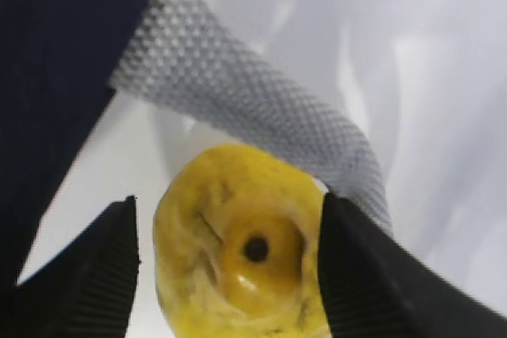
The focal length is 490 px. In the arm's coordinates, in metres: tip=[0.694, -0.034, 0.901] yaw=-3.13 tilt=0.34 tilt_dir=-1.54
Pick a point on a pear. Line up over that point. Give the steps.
Pear: pixel (241, 270)
Going straight down, the gripper lands at: (226, 229)
Gap right in the image: about 0.003 m
Gap up in the image: about -0.010 m
Image right, in the arm's axes = (cos(yaw), sin(yaw)) = (cos(-3.13), sin(-3.13)) = (-1.000, -0.012)
Image up, in the arm's axes = (-sin(yaw), cos(yaw)) = (0.012, -1.000)
Move = gap right * image right + gap up * image up = 0.003 * (-1.000, -0.012) + (-0.010) * (0.012, -1.000) = (-0.003, 0.010) m
Target = tip + move = (0.694, -0.034) + (-0.003, 0.010) = (0.691, -0.024) m
Distance to move = sqrt((-0.003)^2 + 0.010^2) = 0.010 m
Lined up before moving (within 0.02 m)? 0.010 < 0.02, so yes
